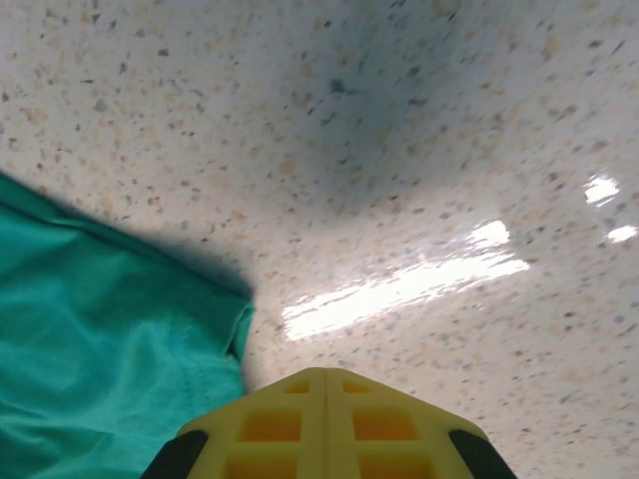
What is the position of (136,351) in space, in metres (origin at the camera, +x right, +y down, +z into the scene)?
(-0.065, 0.038, 0.137)

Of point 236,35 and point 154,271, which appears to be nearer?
point 236,35

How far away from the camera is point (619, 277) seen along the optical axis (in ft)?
0.37

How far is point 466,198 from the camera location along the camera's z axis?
110mm

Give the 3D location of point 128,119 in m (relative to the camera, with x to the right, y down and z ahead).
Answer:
(-0.058, -0.037, 0.116)

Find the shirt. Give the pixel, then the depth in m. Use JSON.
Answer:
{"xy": [101, 340], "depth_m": 0.137}

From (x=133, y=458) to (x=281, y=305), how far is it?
13.4cm

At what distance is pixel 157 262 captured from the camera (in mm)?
136

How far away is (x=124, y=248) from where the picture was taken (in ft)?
0.45

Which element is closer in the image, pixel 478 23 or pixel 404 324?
pixel 478 23

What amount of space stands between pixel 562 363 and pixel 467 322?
0.118 ft

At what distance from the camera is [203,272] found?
14.0cm

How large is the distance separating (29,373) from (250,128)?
0.428ft

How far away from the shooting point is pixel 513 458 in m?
0.16

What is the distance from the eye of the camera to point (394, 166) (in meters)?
0.11

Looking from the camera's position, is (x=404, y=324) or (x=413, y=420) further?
(x=404, y=324)

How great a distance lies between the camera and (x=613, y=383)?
0.13m
